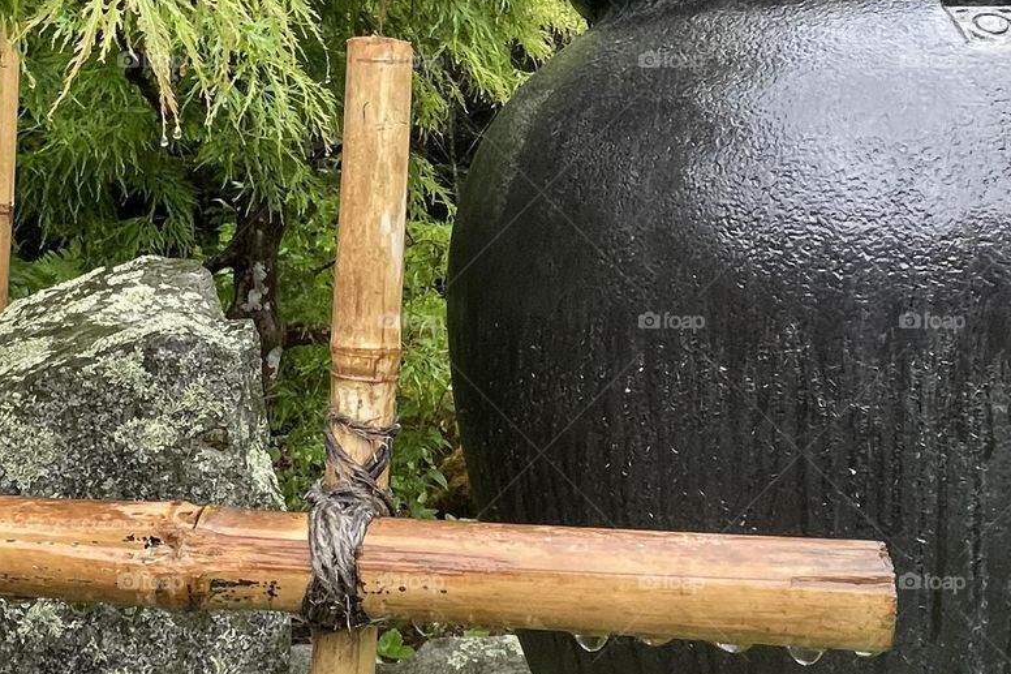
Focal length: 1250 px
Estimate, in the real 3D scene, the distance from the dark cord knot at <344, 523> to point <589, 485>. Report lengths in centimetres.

roughly 23.8 cm

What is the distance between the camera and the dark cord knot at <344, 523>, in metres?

roughly 0.696 m

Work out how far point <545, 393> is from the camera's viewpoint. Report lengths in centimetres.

roughly 88.5 cm

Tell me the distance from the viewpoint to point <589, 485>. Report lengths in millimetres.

roughly 867 mm

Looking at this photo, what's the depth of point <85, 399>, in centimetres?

roughly 95.0 cm

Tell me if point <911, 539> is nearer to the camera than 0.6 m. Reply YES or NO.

NO

